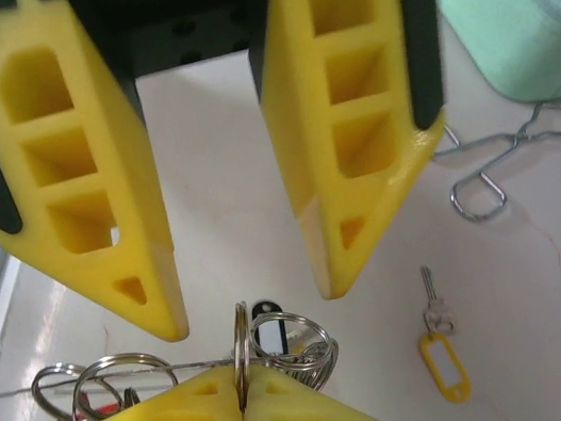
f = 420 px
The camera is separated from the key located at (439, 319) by 30.4 centimeters.
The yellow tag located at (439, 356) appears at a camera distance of 29.1 centimeters.
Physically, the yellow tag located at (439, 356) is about 4.9 centimeters in length.
